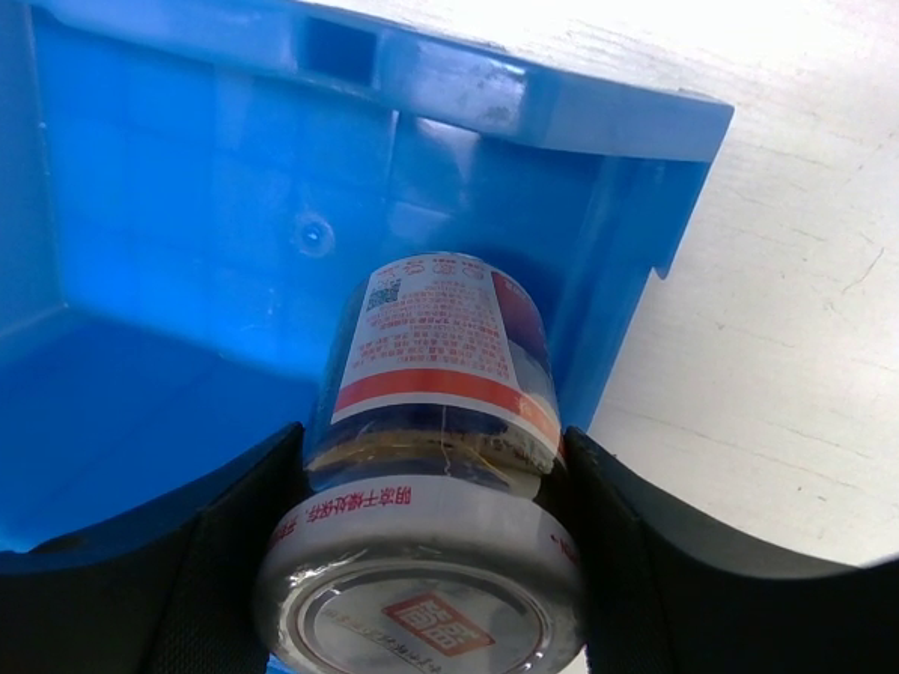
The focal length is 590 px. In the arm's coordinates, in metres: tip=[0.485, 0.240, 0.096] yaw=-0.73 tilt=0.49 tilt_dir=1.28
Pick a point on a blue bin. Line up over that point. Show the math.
Blue bin: pixel (199, 166)
Spot straight below the gripper: (434, 435)
Offset right in the picture ≈ -0.109 m
Offset up in the picture ≈ 0.053 m
Picture right, in the arm's axes = (cos(yaw), sin(yaw)) = (cos(-0.73), sin(-0.73)) = (0.745, -0.667)
Picture up, in the arm's axes = (-sin(yaw), cos(yaw)) = (0.667, 0.745)
Move = offset right × picture right + offset up × picture up = -0.109 × (0.745, -0.667) + 0.053 × (0.667, 0.745) = (-0.046, 0.112) m
Goal = tip + move = (0.485, 0.240) + (-0.046, 0.112) = (0.439, 0.352) m
Distance to move = √((-0.046)² + 0.112²) = 0.121 m
Lined up before the move (within 0.02 m)? 0.121 ≥ 0.02, so no
